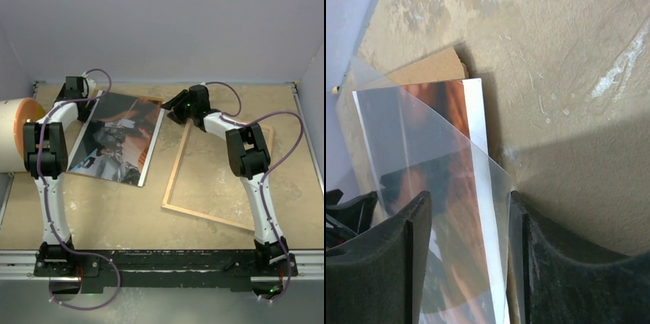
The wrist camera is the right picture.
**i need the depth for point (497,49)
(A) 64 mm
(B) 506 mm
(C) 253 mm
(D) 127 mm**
(D)

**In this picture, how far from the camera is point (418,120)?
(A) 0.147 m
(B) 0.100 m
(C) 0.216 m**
(C)

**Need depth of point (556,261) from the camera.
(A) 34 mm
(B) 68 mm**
(B)

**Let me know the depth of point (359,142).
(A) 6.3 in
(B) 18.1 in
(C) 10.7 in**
(B)

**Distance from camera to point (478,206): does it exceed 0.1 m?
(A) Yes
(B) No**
(A)

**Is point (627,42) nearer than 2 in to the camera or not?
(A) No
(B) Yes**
(A)

